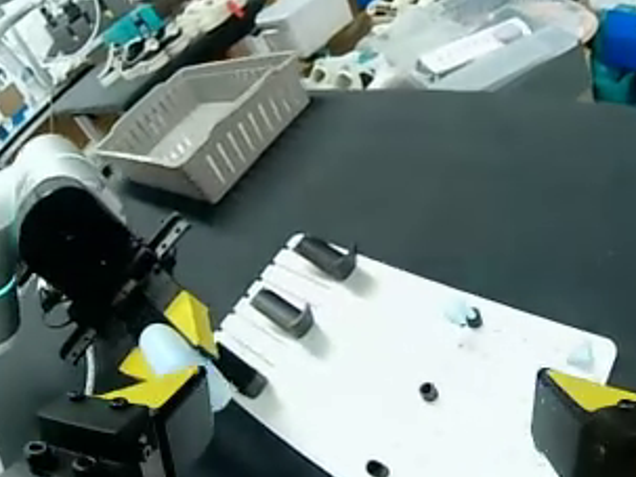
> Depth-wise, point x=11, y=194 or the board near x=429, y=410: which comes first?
The board near x=429, y=410.
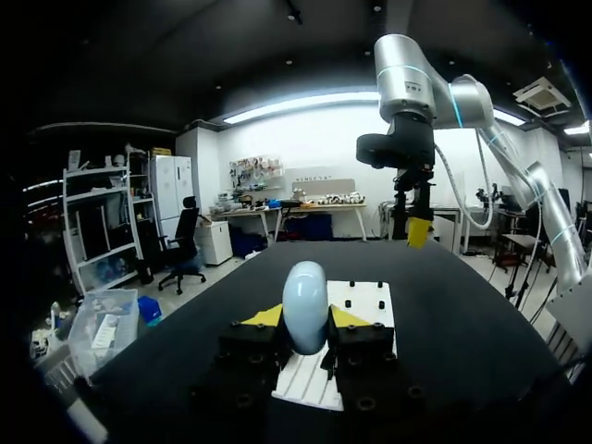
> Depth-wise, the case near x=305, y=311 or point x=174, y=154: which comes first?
The case near x=305, y=311.
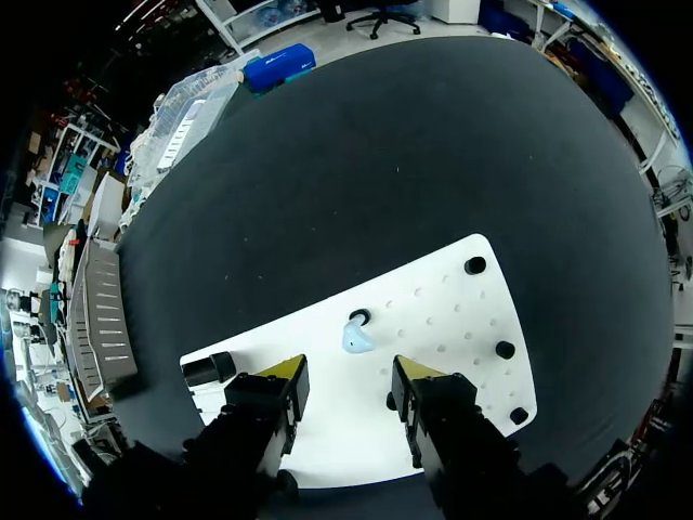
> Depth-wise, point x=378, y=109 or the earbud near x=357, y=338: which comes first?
The earbud near x=357, y=338.
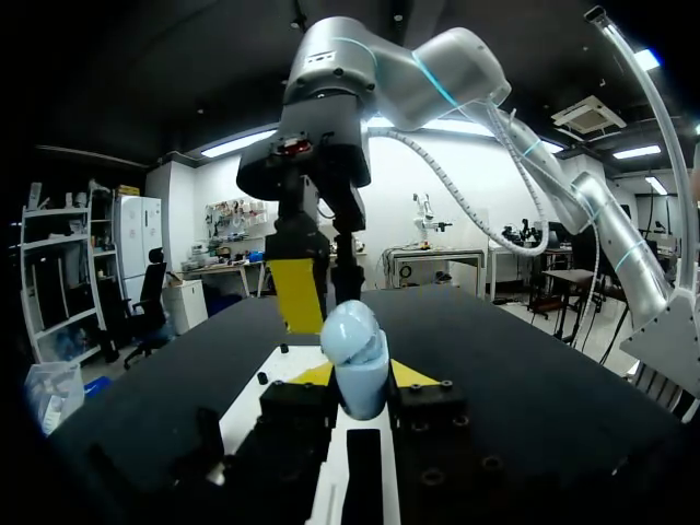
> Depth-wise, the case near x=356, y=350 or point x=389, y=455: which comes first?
The case near x=356, y=350.
